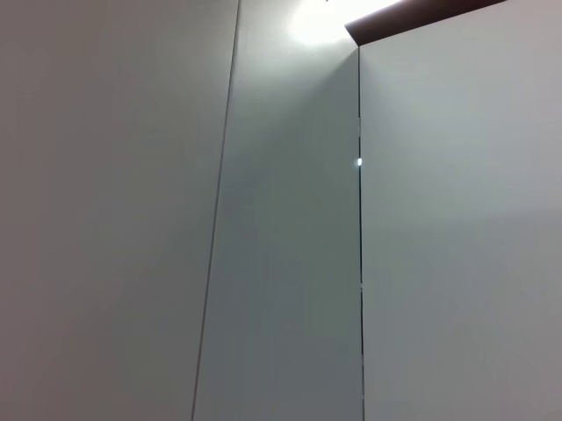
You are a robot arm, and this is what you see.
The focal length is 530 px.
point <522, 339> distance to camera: 73.5 centimetres
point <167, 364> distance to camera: 49.2 centimetres
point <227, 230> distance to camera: 60.0 centimetres
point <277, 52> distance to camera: 76.6 centimetres
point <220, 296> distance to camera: 57.0 centimetres
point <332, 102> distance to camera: 91.0 centimetres
